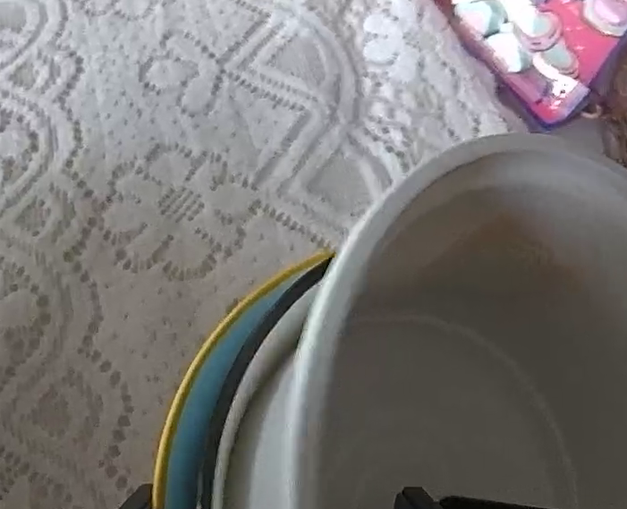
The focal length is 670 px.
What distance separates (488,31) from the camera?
0.345m

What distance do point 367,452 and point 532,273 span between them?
0.062m

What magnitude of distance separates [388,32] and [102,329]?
208 millimetres

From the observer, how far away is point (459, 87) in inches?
12.58

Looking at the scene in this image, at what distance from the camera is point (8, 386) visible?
205mm

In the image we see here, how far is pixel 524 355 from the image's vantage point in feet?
0.584

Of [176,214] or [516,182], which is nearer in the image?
[516,182]

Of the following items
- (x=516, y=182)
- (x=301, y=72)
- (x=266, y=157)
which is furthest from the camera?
(x=301, y=72)

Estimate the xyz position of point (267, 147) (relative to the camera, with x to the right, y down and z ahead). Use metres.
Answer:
(-0.019, -0.046, 0.280)

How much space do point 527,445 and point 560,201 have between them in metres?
0.070

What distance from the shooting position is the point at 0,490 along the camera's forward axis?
188mm

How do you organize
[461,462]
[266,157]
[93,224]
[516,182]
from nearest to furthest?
[516,182]
[461,462]
[93,224]
[266,157]

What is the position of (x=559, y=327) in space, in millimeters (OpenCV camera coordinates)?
(66, 18, 171)

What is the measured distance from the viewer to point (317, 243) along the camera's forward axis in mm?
263

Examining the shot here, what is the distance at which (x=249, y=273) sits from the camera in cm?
24.8

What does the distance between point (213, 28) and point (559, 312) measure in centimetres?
21.9

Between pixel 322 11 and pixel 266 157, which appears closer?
pixel 266 157

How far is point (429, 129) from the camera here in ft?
0.993

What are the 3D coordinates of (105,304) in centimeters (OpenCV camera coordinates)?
(-7.4, 1.7, 22.8)

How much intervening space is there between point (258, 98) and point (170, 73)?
0.041 m

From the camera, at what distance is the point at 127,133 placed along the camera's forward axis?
26.8 cm

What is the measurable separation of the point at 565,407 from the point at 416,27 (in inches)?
8.82

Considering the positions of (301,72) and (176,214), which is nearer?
(176,214)
